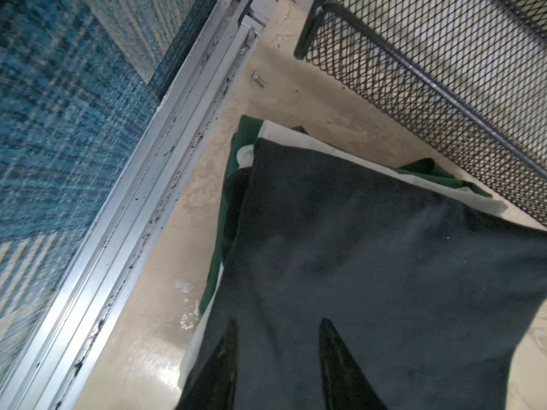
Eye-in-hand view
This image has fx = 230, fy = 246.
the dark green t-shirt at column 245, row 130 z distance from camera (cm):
18.8
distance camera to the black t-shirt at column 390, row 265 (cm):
14.9
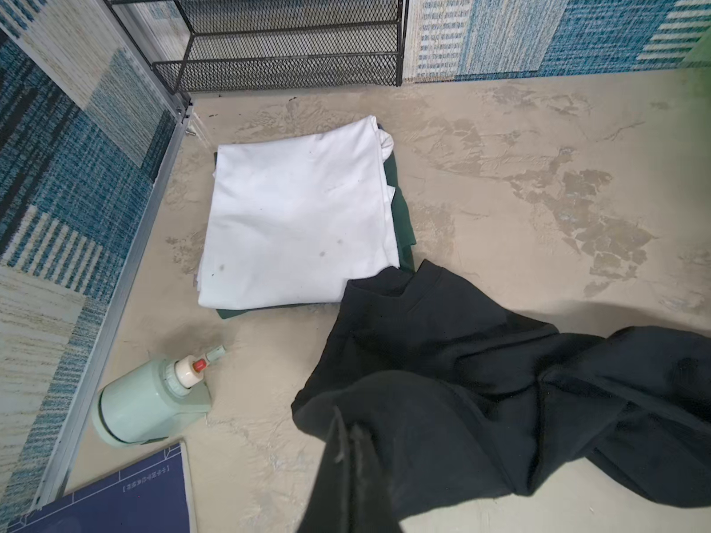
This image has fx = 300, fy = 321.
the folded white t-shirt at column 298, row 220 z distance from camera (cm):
36.3
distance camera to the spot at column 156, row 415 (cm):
25.9
